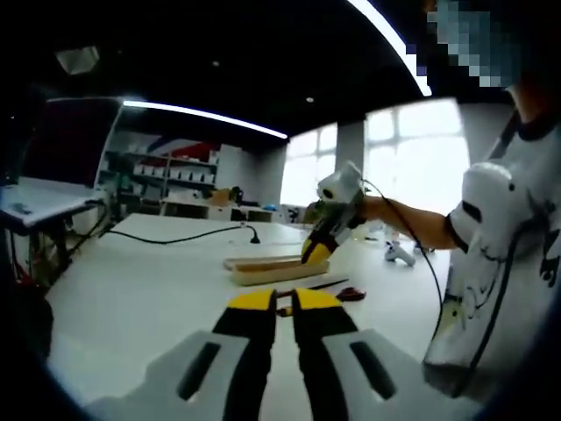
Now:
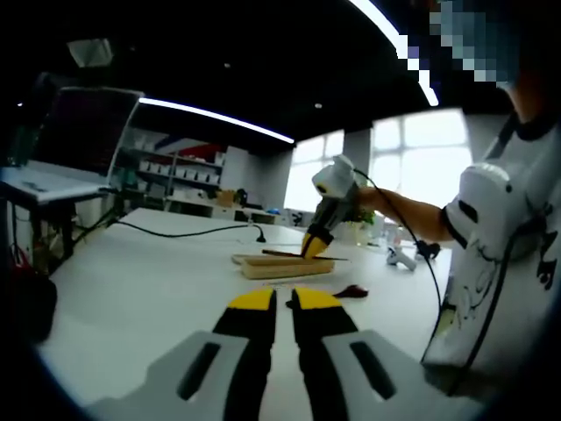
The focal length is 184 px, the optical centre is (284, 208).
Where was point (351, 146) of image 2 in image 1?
[345, 139]
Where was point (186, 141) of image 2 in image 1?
[179, 142]
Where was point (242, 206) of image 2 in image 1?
[238, 204]
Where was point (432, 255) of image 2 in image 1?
[431, 249]
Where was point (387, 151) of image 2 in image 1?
[381, 142]
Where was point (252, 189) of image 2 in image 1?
[247, 187]
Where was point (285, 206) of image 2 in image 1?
[281, 202]
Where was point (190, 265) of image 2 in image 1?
[183, 273]
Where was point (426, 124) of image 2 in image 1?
[420, 114]
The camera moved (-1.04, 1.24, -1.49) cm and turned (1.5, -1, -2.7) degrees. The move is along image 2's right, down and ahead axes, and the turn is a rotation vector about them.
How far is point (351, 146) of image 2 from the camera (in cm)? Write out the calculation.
Same point in image 1: (345, 139)
Lens distortion: too large to triangulate
Depth by eye ≈ 310.3 cm
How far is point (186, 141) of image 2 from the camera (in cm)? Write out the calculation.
Same point in image 1: (179, 142)
Lens distortion: too large to triangulate
Depth by eye ≈ 438.2 cm
